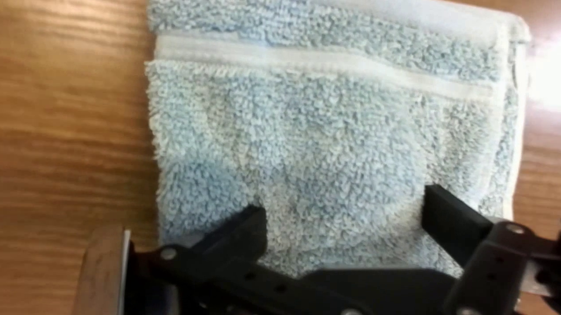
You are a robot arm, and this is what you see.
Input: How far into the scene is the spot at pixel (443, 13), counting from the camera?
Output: about 139 mm
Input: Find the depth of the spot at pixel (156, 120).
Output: about 118 mm
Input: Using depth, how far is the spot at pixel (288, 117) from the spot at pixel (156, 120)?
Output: about 49 mm
